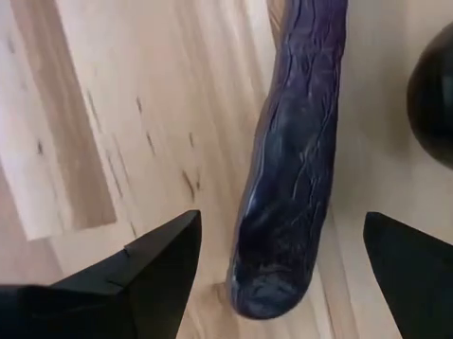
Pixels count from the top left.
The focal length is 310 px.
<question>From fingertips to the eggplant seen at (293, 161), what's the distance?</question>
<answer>24 millimetres.</answer>
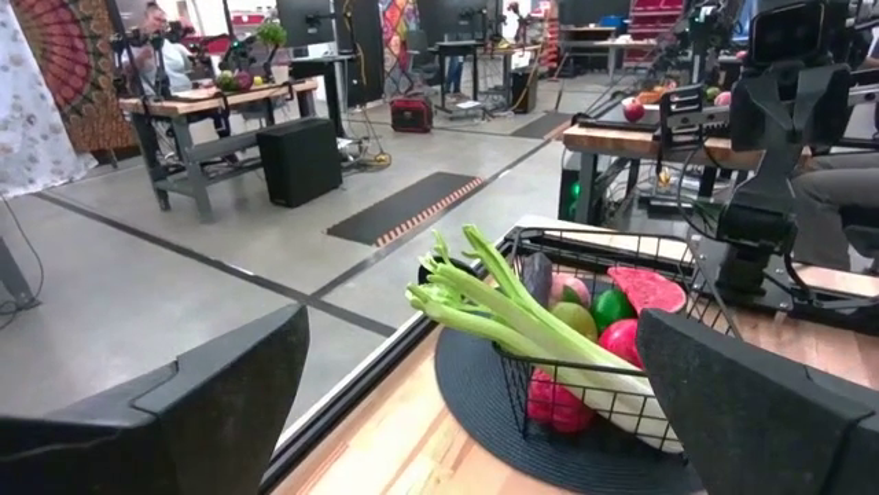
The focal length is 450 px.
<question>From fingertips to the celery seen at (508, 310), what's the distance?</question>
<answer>288 millimetres.</answer>
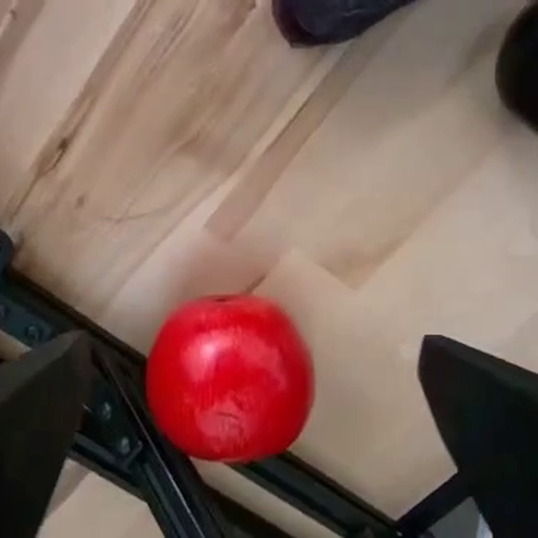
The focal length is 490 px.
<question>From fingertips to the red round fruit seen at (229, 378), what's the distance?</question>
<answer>116 millimetres.</answer>
